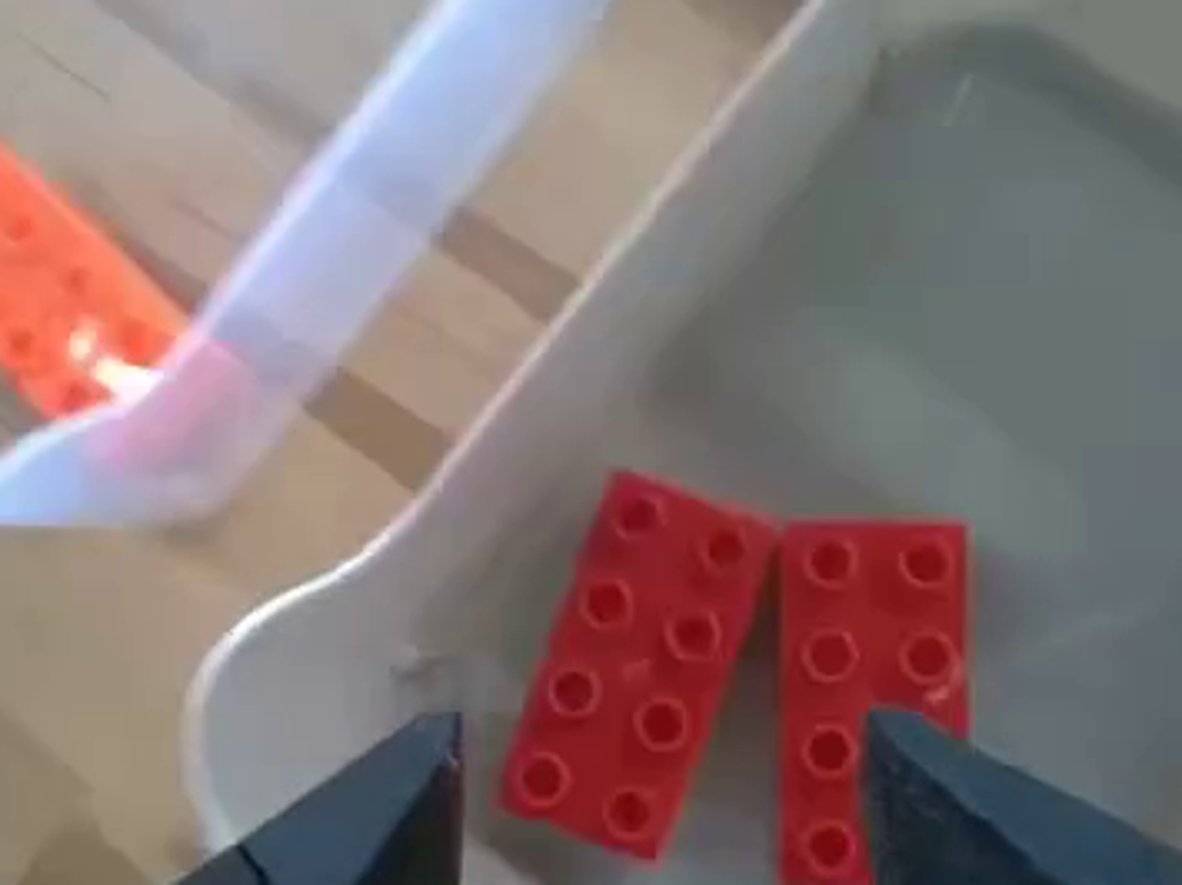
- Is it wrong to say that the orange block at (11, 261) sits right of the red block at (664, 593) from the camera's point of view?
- yes
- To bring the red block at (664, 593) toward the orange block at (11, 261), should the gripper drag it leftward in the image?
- yes
